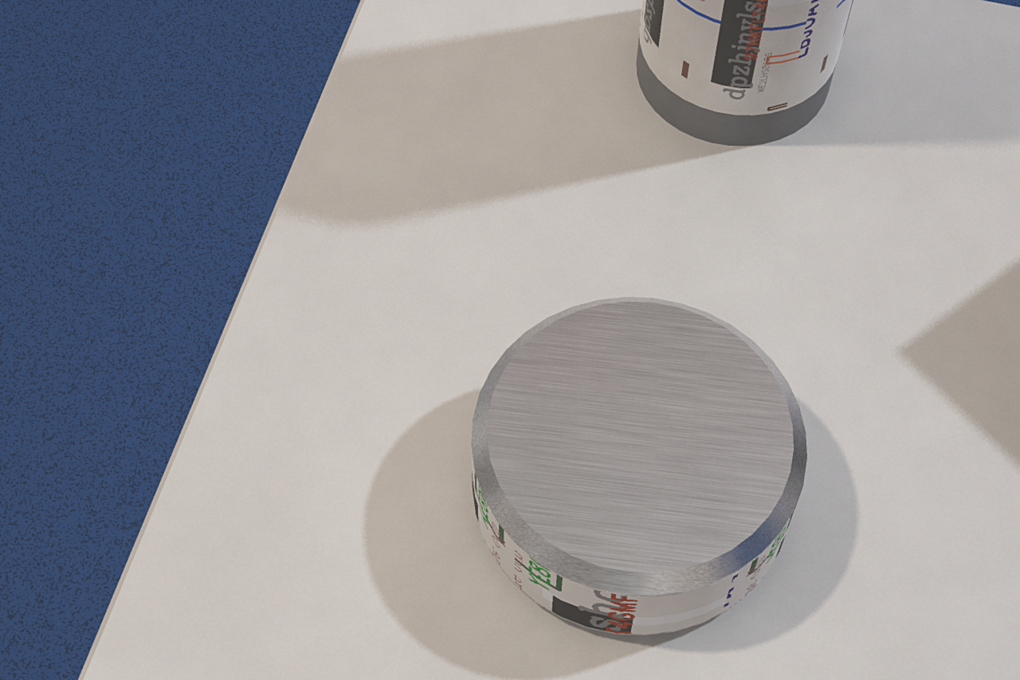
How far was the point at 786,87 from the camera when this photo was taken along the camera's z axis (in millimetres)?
475

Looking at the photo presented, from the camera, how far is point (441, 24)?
0.521 metres

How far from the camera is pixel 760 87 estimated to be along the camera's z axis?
0.472 m

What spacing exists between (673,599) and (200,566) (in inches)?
4.93

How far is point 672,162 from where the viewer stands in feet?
1.614

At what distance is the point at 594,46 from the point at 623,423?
0.524 feet

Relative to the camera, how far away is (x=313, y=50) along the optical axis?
1635 millimetres

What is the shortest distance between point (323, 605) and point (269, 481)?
0.039 m

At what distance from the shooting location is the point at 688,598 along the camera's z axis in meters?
0.391

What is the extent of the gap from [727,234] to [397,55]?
122 millimetres

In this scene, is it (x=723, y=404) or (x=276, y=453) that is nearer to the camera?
(x=723, y=404)

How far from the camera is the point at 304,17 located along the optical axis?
5.439ft

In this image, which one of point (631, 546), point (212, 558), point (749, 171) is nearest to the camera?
point (631, 546)

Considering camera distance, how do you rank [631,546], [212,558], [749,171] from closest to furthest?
[631,546] → [212,558] → [749,171]

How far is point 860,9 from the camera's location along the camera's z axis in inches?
20.66

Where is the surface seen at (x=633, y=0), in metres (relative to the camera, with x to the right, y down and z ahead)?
(0.040, -0.111, 0.527)

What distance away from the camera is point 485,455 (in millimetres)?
402

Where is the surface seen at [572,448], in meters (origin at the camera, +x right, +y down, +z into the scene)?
(0.016, 0.027, 0.402)

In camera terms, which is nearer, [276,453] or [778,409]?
[778,409]

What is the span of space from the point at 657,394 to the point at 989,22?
20.0 centimetres

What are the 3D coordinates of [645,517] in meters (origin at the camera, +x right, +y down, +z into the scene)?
(0.033, 0.043, 0.392)

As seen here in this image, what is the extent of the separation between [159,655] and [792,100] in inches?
9.52
